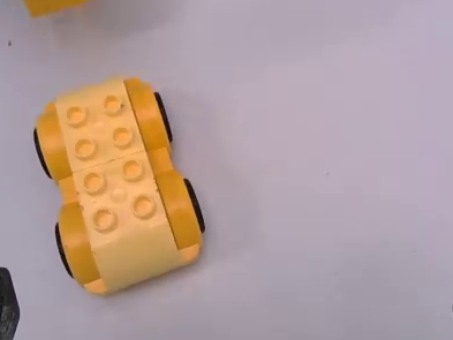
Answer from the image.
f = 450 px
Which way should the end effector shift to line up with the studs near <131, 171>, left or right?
left
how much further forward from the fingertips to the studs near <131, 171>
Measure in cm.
9.1 cm
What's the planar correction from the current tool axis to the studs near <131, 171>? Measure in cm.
left: 4.4 cm, then down: 2.6 cm
